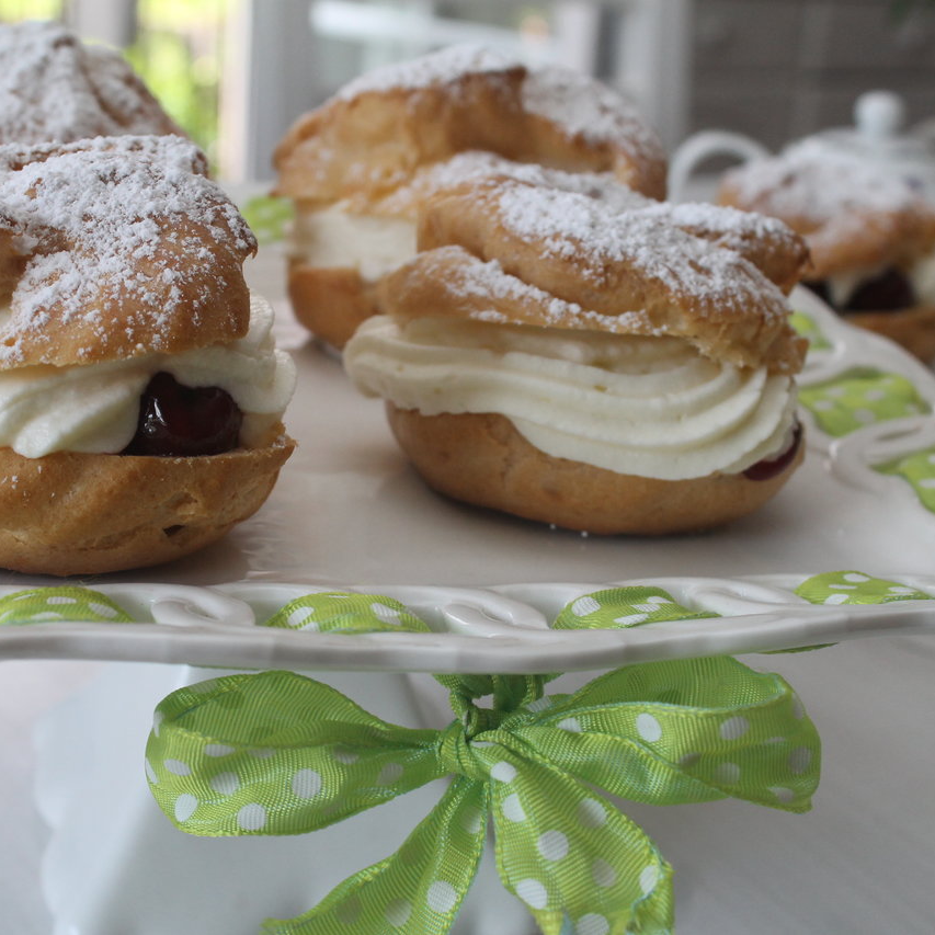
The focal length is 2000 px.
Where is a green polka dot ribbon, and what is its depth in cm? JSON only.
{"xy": [488, 786], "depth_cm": 29.9}
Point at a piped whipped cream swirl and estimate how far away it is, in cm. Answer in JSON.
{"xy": [24, 398], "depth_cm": 30.5}
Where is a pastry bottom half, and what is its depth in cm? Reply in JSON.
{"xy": [54, 501], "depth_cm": 30.6}
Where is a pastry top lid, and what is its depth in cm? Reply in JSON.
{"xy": [20, 259], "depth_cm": 31.1}
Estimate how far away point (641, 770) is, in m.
0.289
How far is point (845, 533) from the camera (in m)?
0.368
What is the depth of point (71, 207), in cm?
31.7
